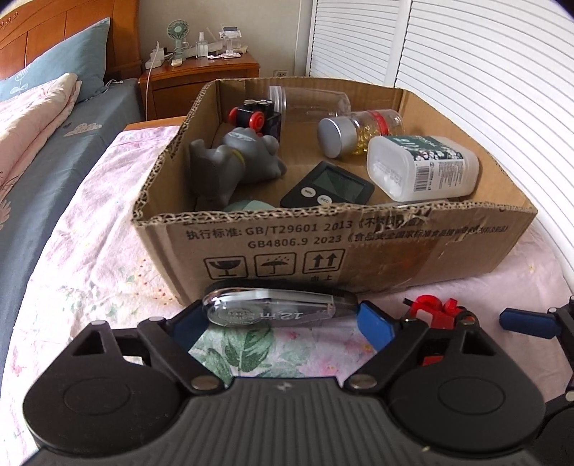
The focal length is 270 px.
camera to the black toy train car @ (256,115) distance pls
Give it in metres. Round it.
0.21
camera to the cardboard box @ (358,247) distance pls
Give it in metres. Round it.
0.13
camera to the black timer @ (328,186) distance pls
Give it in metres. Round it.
0.20
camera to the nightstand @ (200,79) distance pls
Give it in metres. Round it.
0.84
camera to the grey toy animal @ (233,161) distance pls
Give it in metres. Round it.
0.17
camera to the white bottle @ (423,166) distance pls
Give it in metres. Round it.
0.17
